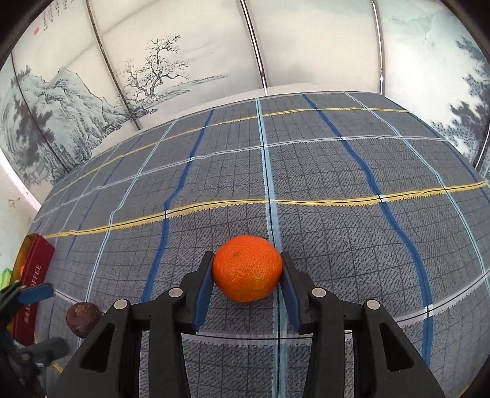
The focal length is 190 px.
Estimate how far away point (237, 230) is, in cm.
15.6
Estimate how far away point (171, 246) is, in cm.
15.9
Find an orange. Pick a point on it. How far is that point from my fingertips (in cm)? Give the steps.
Where the fingertips would meet: at (247, 259), depth ~ 12.9 cm
Orange: at (247, 264), depth ~ 9.5 cm
Forward = object depth - fingertip depth = 9.5 - 12.9 = -3.4 cm
Right of the fingertips ~ 0.0 cm
Down from the fingertips ~ -0.7 cm
Straight-line distance = sqrt(forward**2 + right**2 + down**2) = sqrt((-3.4)**2 + 0.0**2 + (-0.7)**2) = 3.5 cm
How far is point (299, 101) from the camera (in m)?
0.327
